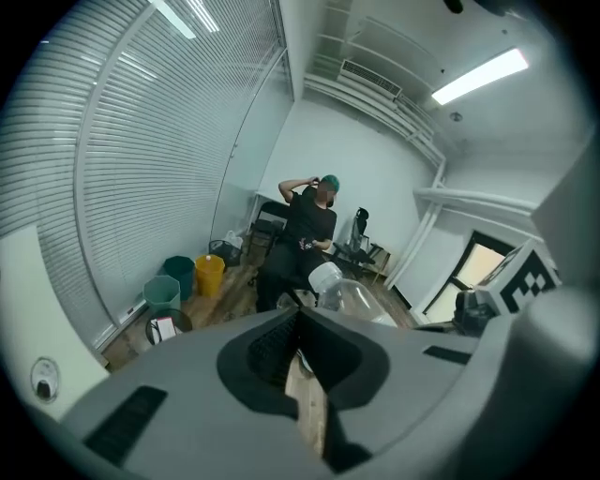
(1) From where the camera stands, is the spot at <250, 257> or the spot at <236, 187> closer?
Solution: spot at <236, 187>
(2) Which one's nearer, the spot at <225, 249> or the spot at <370, 253>?
Solution: spot at <225, 249>
(3) How much is the distance from the spot at <364, 262> to the spot at <419, 224> in centimeters?
Solution: 155
(4) What's the camera depth reading for the spot at <419, 224> in centimeters?
Solution: 230
